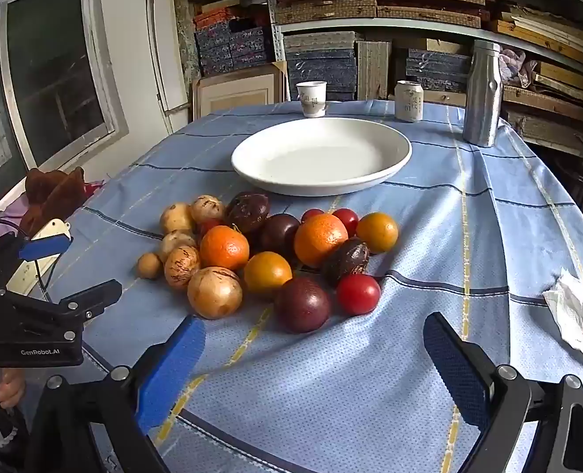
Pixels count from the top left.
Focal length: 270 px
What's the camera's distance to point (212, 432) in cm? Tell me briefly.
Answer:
12.3 cm.
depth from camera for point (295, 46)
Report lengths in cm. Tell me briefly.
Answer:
About 124.6 cm from the camera.
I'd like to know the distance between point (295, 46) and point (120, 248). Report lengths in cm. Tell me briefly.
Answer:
Approximately 144.4 cm.
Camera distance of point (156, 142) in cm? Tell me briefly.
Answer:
It's roughly 145.6 cm from the lens.
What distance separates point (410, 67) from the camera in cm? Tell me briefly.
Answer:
About 108.2 cm.
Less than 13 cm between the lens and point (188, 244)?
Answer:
No.
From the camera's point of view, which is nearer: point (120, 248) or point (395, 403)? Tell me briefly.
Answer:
Point (395, 403) is the nearer one.
